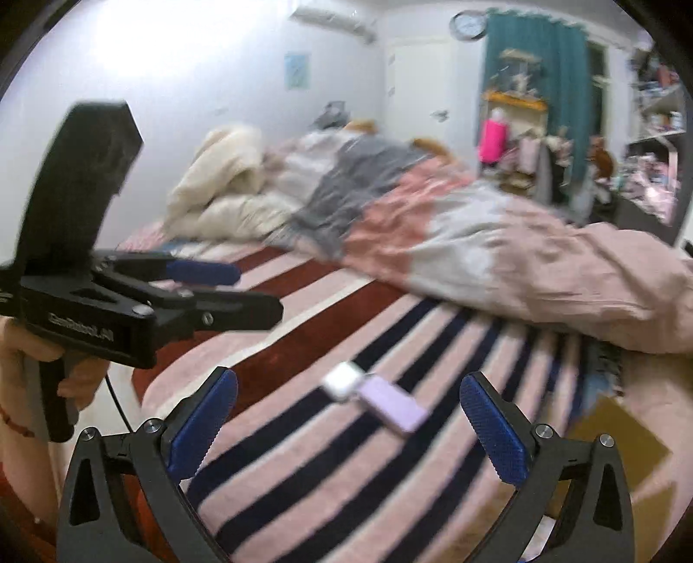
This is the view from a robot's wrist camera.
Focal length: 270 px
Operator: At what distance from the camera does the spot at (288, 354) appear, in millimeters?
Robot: 386 millimeters.
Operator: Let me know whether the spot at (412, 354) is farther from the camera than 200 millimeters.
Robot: Yes.
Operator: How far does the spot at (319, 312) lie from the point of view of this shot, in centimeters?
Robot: 46.4 centimeters.
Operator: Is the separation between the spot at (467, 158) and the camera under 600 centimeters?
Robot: Yes.
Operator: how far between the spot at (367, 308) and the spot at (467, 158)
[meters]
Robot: 2.829 meters.
